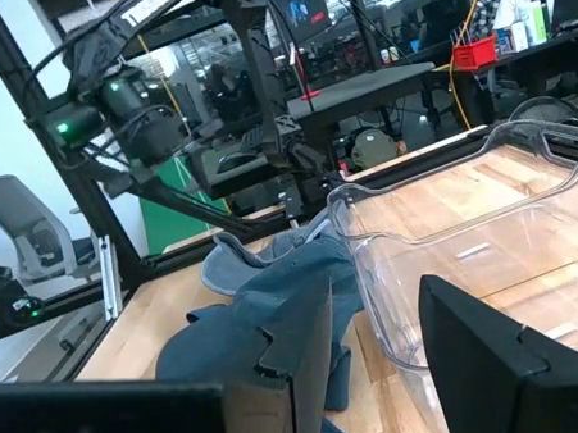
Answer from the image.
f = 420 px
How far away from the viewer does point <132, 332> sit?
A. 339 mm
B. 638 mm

B

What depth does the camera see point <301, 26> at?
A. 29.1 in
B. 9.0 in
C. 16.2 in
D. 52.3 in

D

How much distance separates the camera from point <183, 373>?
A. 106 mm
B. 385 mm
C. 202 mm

B

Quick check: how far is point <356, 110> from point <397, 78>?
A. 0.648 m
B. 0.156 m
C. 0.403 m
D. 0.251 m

B

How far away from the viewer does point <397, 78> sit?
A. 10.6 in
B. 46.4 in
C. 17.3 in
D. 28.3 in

B

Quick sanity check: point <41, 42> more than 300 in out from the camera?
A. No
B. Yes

A

